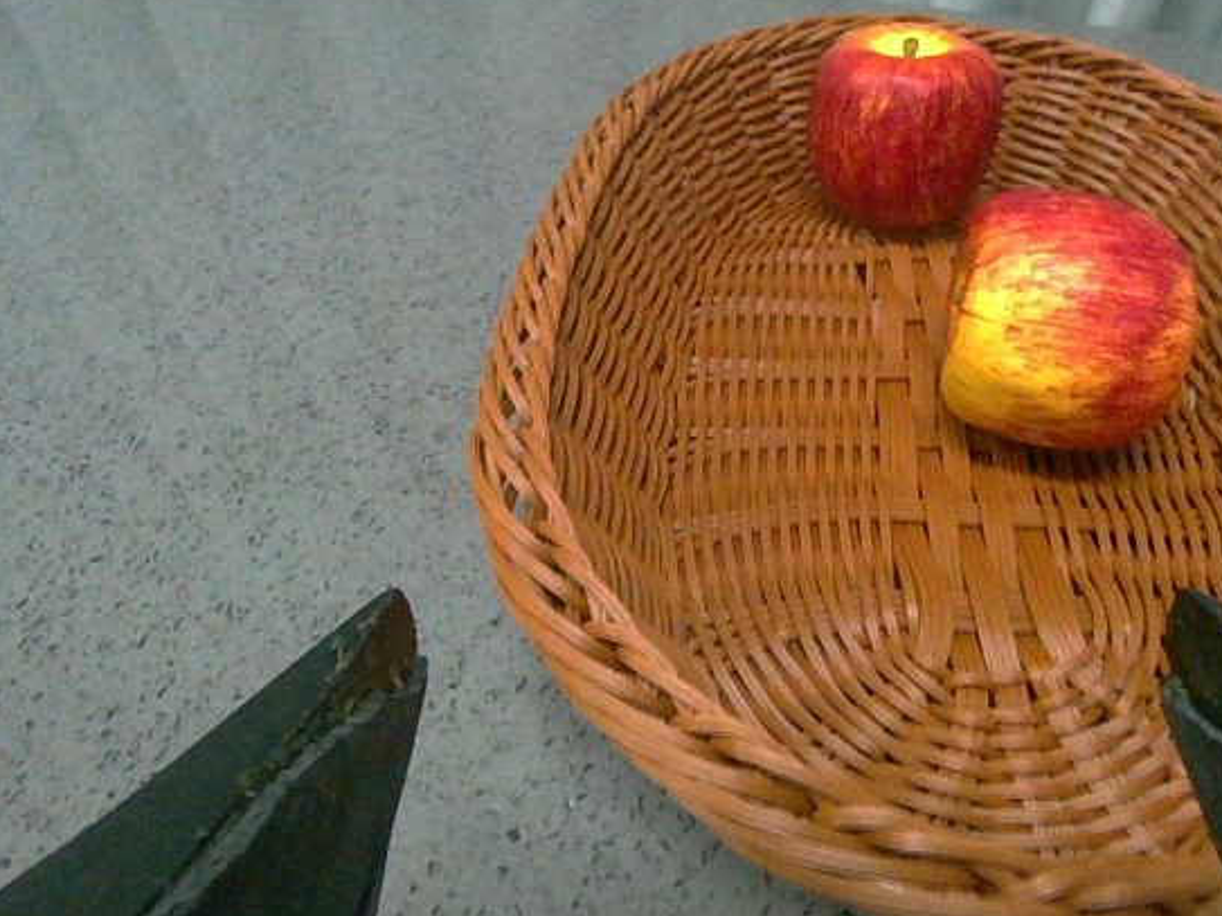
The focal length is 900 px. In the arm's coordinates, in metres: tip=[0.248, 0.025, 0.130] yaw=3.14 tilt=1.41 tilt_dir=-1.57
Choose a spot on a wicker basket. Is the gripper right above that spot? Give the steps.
Wicker basket: pixel (863, 624)
Spot straight below the gripper: (741, 810)
Error right in the picture ~ 0.036 m
Error up in the picture ~ 0.070 m
Picture right, in the arm's axes = (cos(yaw), sin(yaw)) = (cos(3.14), sin(3.14)) = (-1.000, 0.002)
Picture up, in the arm's axes = (-sin(yaw), cos(yaw)) = (-0.002, -1.000)
Move = error right * picture right + error up * picture up = 0.036 * (-1.000, 0.002) + 0.070 * (-0.002, -1.000) = (-0.036, -0.070) m
Goal = tip + move = (0.248, 0.025) + (-0.036, -0.070) = (0.212, -0.045) m
Distance to move = sqrt((-0.036)**2 + (-0.070)**2) = 0.079 m
Lined up (within 0.02 m)? 0.079 >= 0.02, so no
